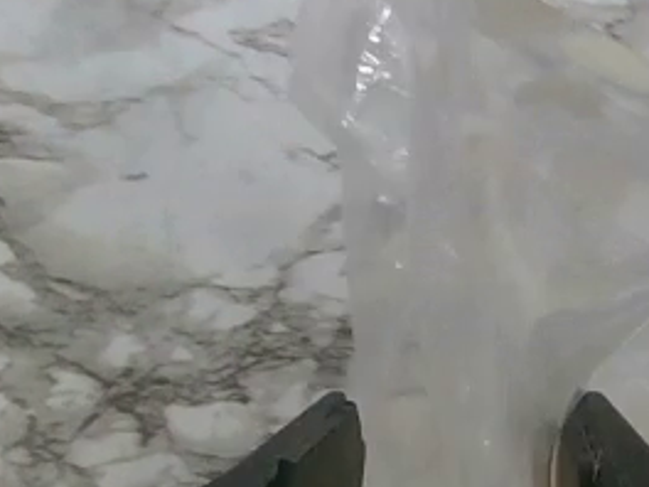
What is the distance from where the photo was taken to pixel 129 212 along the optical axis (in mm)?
417

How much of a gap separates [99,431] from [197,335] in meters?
0.053

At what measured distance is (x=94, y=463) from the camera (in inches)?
15.44

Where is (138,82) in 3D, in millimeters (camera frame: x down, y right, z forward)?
(-67, -76, 430)

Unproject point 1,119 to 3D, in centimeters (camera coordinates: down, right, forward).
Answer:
(-4.9, -12.5, 41.3)

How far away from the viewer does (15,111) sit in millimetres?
415

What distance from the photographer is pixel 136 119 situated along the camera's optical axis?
1.399 feet

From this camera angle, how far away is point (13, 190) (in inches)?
16.06

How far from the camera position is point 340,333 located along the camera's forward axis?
1.407ft

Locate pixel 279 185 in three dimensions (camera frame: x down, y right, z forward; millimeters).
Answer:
(-25, -18, 436)

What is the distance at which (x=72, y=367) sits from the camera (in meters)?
0.398

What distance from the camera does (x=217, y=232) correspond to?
42.5 centimetres

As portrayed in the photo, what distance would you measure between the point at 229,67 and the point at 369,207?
86 mm

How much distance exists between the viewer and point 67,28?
42.8 cm
